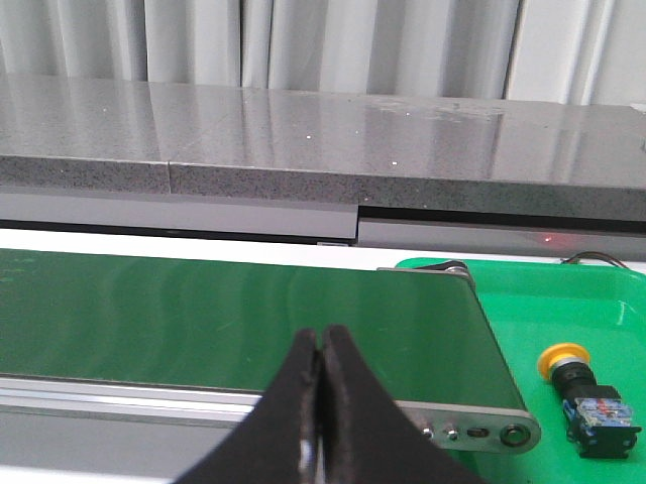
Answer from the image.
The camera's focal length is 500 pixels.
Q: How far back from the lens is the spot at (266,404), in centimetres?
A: Maybe 8.0 centimetres.
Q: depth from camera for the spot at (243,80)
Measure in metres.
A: Roughly 1.135 metres.
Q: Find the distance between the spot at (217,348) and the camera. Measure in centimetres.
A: Approximately 31.0 centimetres.
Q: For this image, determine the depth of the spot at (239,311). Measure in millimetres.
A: The camera is 349 millimetres from the spot at (239,311).
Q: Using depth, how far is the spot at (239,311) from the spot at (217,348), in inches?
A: approx 1.7 inches
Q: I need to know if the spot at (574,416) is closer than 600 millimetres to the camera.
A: yes
